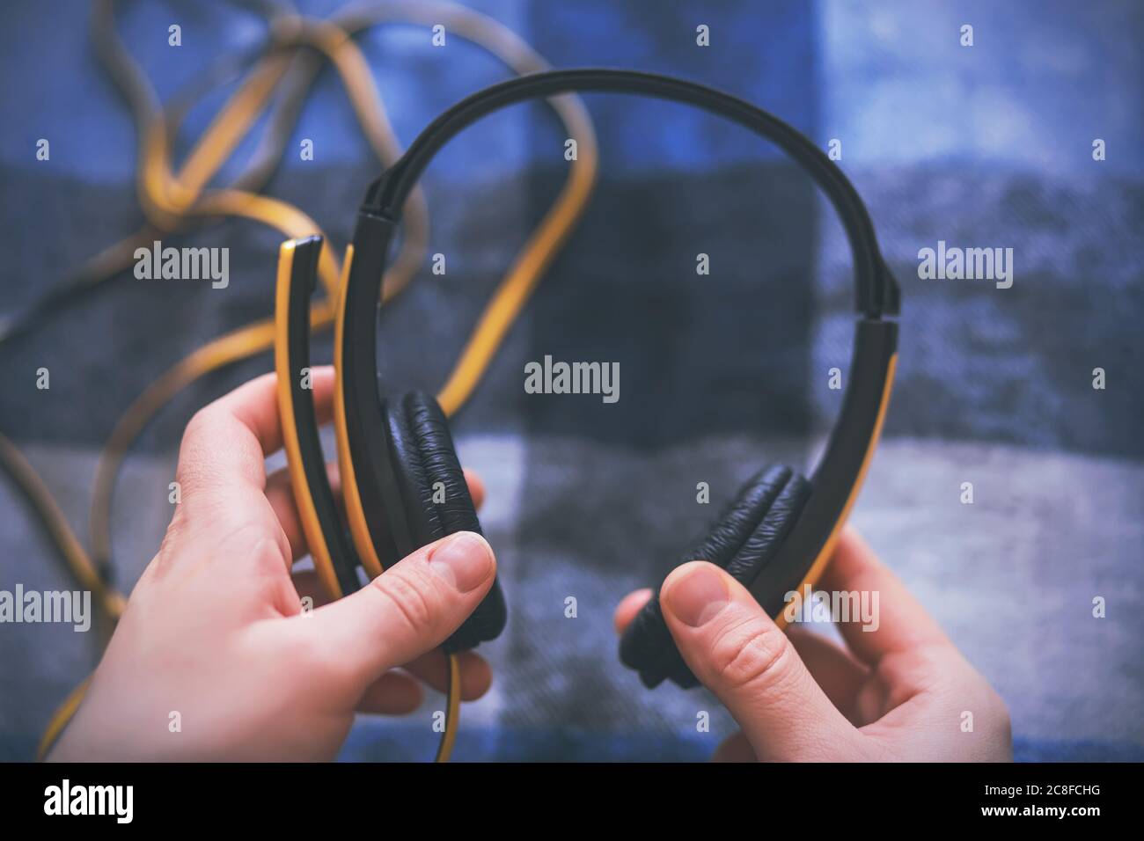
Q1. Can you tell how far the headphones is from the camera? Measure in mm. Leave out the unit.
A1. 259

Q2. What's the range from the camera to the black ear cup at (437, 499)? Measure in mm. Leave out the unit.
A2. 251

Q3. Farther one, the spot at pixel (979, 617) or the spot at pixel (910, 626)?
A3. spot at pixel (979, 617)

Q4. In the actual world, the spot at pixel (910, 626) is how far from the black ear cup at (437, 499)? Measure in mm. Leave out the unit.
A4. 157

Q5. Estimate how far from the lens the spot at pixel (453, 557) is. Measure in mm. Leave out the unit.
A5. 243

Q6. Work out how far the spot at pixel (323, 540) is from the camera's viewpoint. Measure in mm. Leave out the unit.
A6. 257

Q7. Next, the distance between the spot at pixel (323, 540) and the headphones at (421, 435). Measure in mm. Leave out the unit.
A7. 38

